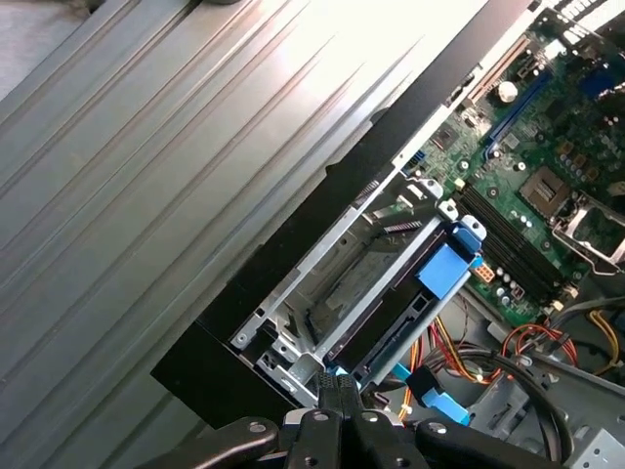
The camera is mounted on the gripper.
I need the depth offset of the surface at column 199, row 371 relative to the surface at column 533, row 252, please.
-17.6 cm.
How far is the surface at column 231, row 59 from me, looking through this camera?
37.0 cm.
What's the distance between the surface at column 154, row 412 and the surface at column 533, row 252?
38.8 cm.
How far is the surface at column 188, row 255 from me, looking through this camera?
36.4 cm.
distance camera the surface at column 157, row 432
35.7 cm.
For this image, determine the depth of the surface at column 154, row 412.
35.7 cm.
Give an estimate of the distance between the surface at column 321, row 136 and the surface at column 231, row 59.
11.3 cm.
